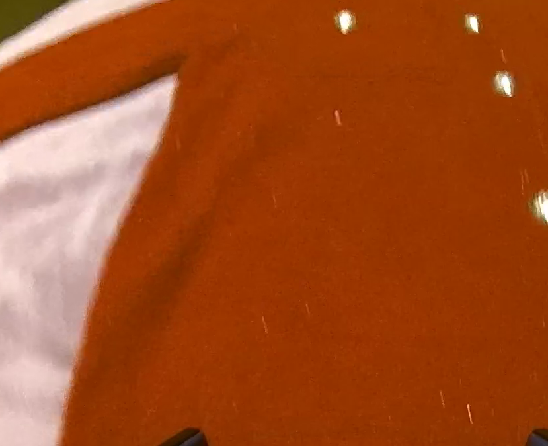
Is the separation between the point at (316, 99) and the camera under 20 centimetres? No.
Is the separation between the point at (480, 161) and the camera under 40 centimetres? Yes.
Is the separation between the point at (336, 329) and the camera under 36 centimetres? Yes.
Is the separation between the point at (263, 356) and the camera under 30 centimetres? Yes.
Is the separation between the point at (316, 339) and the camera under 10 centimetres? No.
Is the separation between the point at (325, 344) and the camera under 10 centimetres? No.
